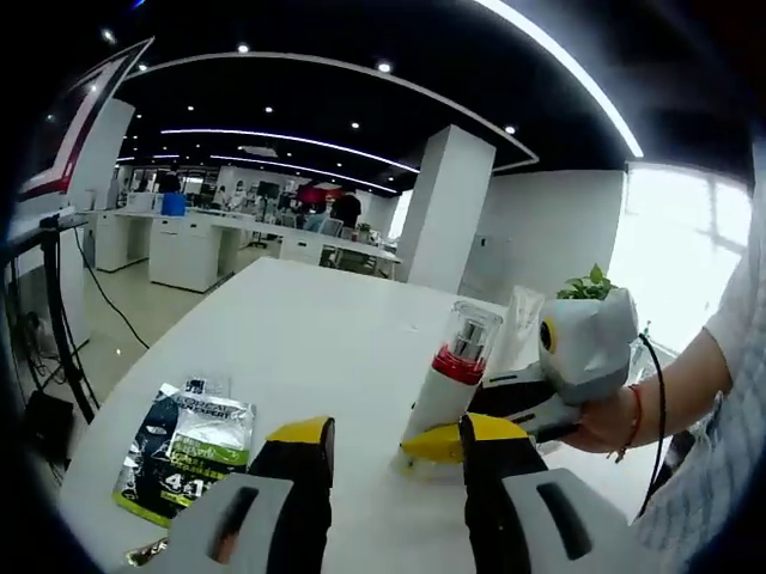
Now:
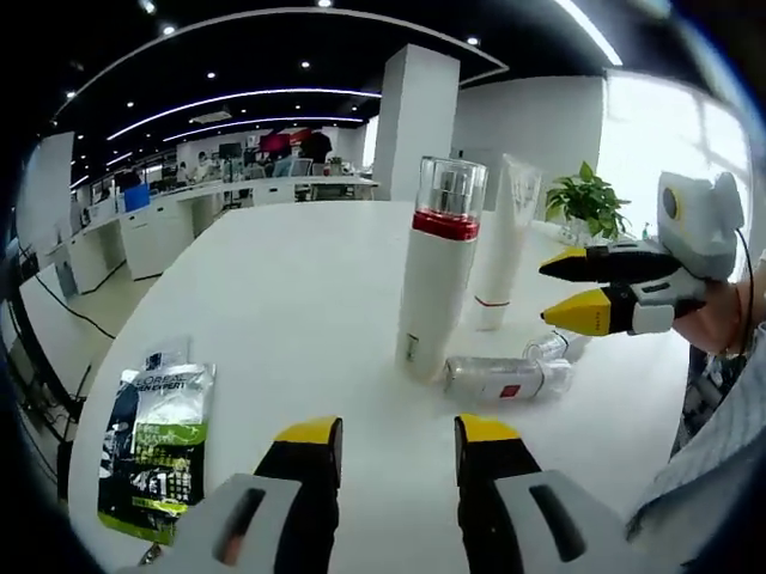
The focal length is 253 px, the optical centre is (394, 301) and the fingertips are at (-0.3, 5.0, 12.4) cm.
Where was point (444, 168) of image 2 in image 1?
[467, 319]
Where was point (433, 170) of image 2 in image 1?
[458, 318]
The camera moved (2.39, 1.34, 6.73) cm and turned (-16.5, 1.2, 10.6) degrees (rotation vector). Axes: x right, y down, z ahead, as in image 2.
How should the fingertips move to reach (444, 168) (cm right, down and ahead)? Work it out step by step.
Match in image 1: (467, 319)
Lens distortion: too large to triangulate
Estimated depth ~ 13.7 cm
Right of the camera ~ 3.1 cm
Down from the camera ~ -8.2 cm
Offset = (right, down, depth) - fingertips = (3.1, -8.2, 13.7) - (-0.3, 5.0, 12.4) = (3.4, -13.2, 1.3) cm
Is that point where the fingertips would close? no
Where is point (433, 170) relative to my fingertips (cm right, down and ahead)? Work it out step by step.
Match in image 1: (458, 318)
Lens distortion: too large to triangulate
Estimated depth ~ 14.0 cm
Right of the camera ~ 2.5 cm
Down from the camera ~ -8.1 cm
Offset = (right, down, depth) - fingertips = (2.5, -8.1, 14.0) - (-0.3, 5.0, 12.4) = (2.8, -13.1, 1.6) cm
Is that point where the fingertips would close? no
